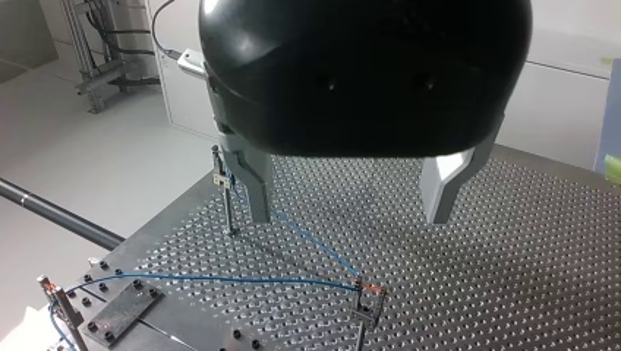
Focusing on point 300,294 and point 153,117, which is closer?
point 300,294

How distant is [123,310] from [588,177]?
0.890 m

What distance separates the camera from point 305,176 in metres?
0.869

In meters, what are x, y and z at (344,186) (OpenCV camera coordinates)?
(0.056, -0.005, 0.851)

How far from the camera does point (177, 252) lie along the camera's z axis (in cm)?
70.2

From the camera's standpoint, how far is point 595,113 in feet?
4.227

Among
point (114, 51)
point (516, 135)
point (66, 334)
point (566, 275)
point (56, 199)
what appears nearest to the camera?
point (66, 334)

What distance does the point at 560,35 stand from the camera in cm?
124.1

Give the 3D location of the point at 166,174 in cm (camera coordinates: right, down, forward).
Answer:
(-64.6, -6.3, 192.9)

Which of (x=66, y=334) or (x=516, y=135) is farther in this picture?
(x=516, y=135)

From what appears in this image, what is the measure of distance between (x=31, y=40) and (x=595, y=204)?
2939 millimetres

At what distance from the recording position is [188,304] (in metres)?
0.629

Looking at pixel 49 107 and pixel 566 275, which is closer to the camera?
pixel 566 275

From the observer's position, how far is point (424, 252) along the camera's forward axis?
2.388ft

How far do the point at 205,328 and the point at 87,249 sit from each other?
4.084 feet

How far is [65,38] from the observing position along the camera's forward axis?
2.608m

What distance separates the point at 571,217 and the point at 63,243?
163.9cm

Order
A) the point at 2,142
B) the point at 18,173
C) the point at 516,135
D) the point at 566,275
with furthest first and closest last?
1. the point at 2,142
2. the point at 18,173
3. the point at 516,135
4. the point at 566,275

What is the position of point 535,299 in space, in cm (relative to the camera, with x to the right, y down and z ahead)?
(32.7, 16.4, 66.6)

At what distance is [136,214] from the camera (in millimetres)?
1748

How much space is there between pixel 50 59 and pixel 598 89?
2.875m

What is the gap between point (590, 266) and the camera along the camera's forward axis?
71.8 cm

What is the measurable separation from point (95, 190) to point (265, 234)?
137.9cm
